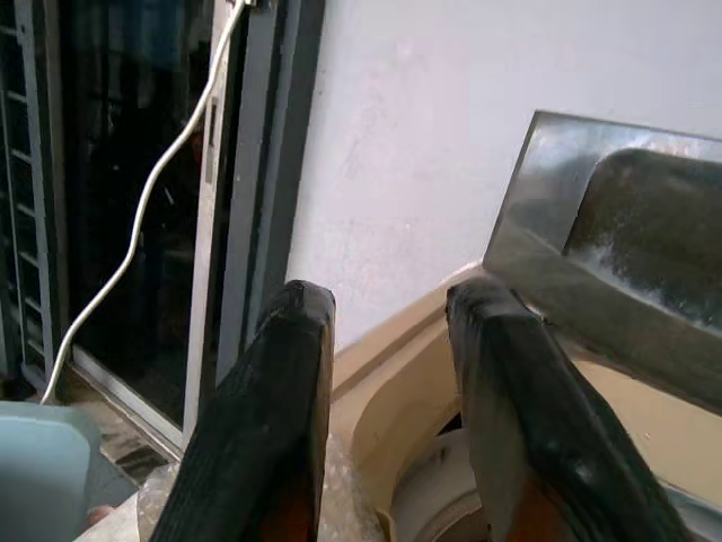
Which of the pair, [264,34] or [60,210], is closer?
[264,34]

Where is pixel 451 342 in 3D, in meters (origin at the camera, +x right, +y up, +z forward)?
(0.020, -0.018, 0.102)

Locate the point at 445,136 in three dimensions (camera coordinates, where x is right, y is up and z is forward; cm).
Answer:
(9.8, 14.9, 53.5)

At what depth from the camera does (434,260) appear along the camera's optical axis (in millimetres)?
577

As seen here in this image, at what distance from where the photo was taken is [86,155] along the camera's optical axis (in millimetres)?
1191

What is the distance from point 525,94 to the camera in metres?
0.472

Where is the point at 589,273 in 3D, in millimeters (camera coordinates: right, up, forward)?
(185, -9, 369)

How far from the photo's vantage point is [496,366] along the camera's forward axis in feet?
0.225

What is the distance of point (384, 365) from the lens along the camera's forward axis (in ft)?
0.768

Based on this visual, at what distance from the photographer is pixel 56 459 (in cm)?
42.7

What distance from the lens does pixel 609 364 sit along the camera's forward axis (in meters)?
0.359

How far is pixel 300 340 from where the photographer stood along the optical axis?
6.9cm

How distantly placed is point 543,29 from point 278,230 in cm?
42.4

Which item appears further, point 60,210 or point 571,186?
point 60,210

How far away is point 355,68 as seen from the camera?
0.568 metres

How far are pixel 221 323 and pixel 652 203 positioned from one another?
0.639m

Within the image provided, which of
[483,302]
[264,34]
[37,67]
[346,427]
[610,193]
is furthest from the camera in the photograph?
[37,67]

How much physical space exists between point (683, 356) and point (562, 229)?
127 mm

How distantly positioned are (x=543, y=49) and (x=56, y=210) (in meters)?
1.141

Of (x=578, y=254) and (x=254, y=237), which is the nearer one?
(x=578, y=254)

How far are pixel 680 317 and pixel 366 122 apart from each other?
40.2cm

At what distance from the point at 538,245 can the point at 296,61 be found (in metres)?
0.398

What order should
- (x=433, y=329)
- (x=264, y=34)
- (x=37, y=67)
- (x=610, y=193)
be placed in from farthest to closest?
(x=37, y=67) → (x=264, y=34) → (x=610, y=193) → (x=433, y=329)
